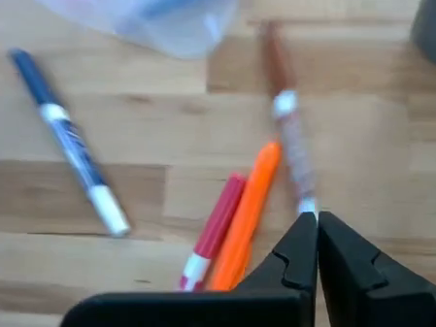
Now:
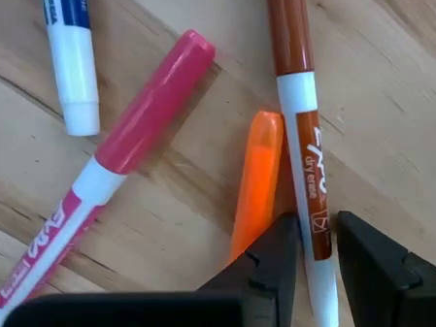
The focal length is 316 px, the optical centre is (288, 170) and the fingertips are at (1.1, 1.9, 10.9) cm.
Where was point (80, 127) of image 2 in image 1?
[119, 228]
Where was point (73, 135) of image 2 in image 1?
[116, 235]
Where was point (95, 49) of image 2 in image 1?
[113, 193]
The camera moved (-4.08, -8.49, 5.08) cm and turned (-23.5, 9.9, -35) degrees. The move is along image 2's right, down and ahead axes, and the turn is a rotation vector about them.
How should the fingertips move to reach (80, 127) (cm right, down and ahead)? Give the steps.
Same point in image 1: (119, 228)
Lens distortion: small
Without the rotation = (119, 228) rotated by (23.5, -9.9, 35) degrees = (65, -48)
Disparity in y = -48 - 127 = -175 px
Pixels from centre = -48 - 170 = -218 px
Depth = (focal length · move down - pixels from centre · move ahead) / disparity = (316 · (-8.49) - (-218) · 5.08) / (-175) = (-2682.84 - (-1107.44)) / (-175) = -1575.4 / (-175) = 9.0 cm
Right of the camera = (x - centre x) · depth / focal length = (80 - 288) · 9.0 / 316 = -5.9 cm
Down from the camera = (y - centre y) · depth / focal length = (127 - 170) · 9.0 / 316 = -1.2 cm
Offset = (right, down, depth) - fingertips = (-5.9, -1.2, 9.0) - (1.1, 1.9, 10.9) = (-7.0, -3.1, -1.9) cm
If I closed now, would that point be between the fingertips? no
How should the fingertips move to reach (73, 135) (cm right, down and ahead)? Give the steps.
Same point in image 1: (116, 235)
Lens distortion: small
Without the rotation = (116, 235) rotated by (23.5, -9.9, 35) degrees = (58, -43)
Disparity in y = -43 - 135 = -178 px
Pixels from centre = -43 - 170 = -213 px
Depth = (focal length · move down - pixels from centre · move ahead) / disparity = (316 · (-8.49) - (-213) · 5.08) / (-178) = (-2682.84 - (-1082.04)) / (-178) = -1600.8 / (-178) = 9.0 cm
Right of the camera = (x - centre x) · depth / focal length = (73 - 288) · 9.0 / 316 = -6.1 cm
Down from the camera = (y - centre y) · depth / focal length = (135 - 170) · 9.0 / 316 = -1.0 cm
Offset = (right, down, depth) - fingertips = (-6.1, -1.0, 9.0) - (1.1, 1.9, 10.9) = (-7.2, -2.9, -1.9) cm
If I closed now, would that point be between the fingertips? no
